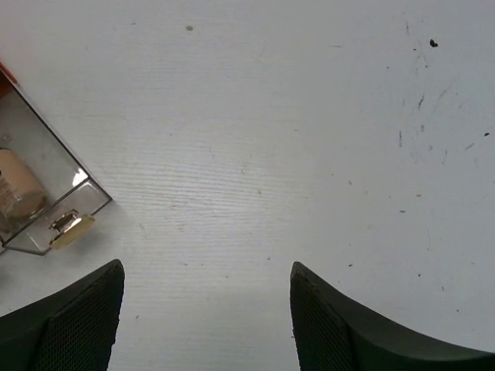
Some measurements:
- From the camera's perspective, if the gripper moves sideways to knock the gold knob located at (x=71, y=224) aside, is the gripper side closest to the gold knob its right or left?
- Left.
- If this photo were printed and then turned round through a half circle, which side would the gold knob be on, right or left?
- Right.
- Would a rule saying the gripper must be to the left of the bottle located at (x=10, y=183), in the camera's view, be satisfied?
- No.
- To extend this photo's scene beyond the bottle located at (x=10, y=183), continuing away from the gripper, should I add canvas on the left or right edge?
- Left.
